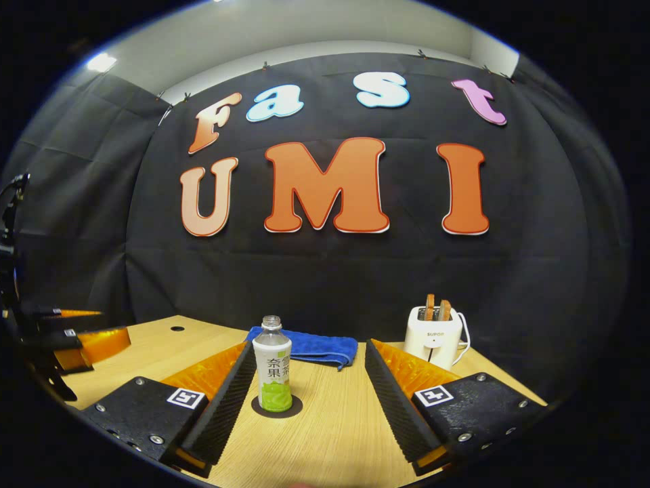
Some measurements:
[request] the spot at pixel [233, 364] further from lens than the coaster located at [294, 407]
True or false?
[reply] False.
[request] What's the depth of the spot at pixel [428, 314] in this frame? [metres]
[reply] In camera coordinates, the spot at pixel [428, 314] has a depth of 0.438 metres.
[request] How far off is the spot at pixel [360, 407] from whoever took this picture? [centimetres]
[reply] From the viewpoint of this photo, the spot at pixel [360, 407] is 29.8 centimetres away.
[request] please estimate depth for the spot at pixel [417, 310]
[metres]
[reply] The camera sees the spot at pixel [417, 310] at a depth of 0.512 metres.
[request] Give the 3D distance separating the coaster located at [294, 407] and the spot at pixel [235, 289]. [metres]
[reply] Between the coaster located at [294, 407] and the spot at pixel [235, 289], the distance is 0.484 metres.
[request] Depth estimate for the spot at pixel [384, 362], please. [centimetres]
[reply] The distance from the camera to the spot at pixel [384, 362] is 10.9 centimetres.
